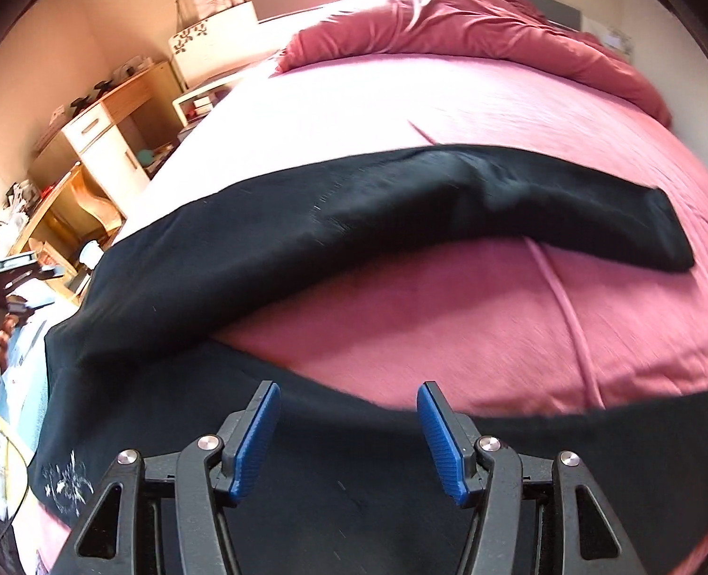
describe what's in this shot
A pair of black pants is spread out on a bed with pink bedding, with a wooden desk in the background and two blue-padded gripper fingers in the foreground.
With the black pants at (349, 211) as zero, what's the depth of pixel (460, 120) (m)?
0.147
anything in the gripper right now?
No, the jaws are open and nothing is held between them.
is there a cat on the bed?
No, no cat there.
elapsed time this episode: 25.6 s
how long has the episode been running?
It has been running for 25.6 s.
